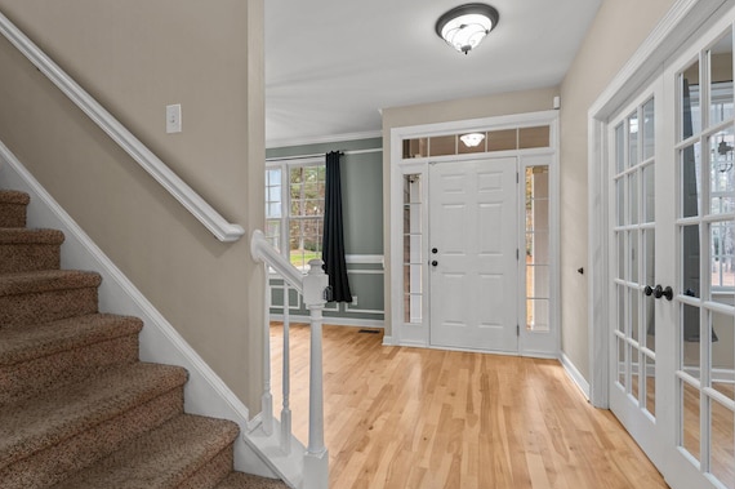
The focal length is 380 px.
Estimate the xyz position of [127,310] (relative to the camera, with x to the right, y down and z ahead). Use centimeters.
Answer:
(-106, 29, 167)

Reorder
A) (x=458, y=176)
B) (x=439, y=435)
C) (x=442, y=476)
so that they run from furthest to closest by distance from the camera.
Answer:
(x=458, y=176) > (x=439, y=435) > (x=442, y=476)

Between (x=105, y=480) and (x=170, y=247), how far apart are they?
859 millimetres

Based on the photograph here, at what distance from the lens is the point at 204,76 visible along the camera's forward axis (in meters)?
1.58

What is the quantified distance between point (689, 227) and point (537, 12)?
167 centimetres

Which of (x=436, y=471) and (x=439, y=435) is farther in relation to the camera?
(x=439, y=435)

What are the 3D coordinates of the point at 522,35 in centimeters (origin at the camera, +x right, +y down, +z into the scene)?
(110, -148, 271)

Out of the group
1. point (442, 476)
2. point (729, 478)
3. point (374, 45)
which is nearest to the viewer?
point (729, 478)

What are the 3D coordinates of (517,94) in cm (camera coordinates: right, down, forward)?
(145, -145, 370)

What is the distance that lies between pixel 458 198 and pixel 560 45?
154 cm

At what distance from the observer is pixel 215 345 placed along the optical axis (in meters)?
1.56

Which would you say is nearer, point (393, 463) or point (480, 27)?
point (393, 463)

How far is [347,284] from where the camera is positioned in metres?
5.01

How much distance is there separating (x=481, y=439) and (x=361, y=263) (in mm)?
3167

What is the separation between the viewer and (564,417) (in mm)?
2393

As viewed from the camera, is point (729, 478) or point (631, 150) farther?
point (631, 150)

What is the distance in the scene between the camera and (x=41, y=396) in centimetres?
128

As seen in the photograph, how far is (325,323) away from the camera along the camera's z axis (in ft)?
17.1

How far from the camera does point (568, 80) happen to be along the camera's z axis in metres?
3.26

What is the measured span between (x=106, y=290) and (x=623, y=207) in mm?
2826

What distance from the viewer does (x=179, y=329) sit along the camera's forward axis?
5.30ft

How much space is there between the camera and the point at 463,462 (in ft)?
6.24

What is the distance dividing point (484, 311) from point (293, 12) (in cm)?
304
